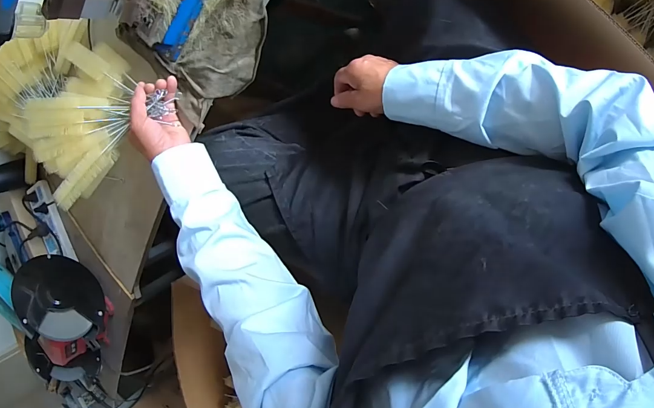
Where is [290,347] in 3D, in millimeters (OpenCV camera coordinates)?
(-37, 139, 340)

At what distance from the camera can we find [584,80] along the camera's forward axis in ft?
0.945

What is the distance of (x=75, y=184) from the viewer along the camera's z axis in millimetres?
464

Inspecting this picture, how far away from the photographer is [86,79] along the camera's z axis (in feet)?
1.616

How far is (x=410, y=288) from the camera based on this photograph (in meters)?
0.222

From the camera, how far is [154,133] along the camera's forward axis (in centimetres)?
44.9

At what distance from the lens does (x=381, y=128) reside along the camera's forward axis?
19.54 inches

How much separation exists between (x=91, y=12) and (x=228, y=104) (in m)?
0.513

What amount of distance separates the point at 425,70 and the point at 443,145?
8.9 centimetres

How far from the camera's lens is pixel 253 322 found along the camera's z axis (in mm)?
372

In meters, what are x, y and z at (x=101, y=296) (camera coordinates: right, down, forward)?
(-0.515, 0.224, 0.714)

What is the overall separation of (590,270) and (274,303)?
1.060 ft

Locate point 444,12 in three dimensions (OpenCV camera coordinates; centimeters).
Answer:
(14.3, -23.6, 39.9)

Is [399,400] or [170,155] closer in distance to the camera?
[399,400]

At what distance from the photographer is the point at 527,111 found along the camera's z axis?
32.9 centimetres

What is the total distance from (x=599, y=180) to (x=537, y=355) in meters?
0.171

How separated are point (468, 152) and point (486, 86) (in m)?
0.085

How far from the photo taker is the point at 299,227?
54.0cm

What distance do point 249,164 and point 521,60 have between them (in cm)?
41.6
